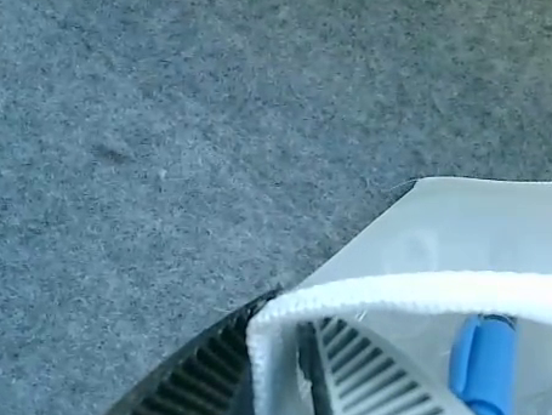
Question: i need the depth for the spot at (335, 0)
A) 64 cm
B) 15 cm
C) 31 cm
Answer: C)

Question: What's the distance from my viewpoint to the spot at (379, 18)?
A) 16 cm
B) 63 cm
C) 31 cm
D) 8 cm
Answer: C)

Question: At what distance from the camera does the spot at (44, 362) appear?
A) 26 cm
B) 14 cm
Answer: A)

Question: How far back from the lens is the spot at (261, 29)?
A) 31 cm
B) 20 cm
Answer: A)

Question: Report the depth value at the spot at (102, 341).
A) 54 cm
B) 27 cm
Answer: B)

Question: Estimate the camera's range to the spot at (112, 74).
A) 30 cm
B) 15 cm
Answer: A)

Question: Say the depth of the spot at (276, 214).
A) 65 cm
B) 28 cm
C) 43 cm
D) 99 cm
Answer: B)

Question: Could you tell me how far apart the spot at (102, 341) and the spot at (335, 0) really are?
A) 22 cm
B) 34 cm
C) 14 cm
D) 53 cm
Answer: A)

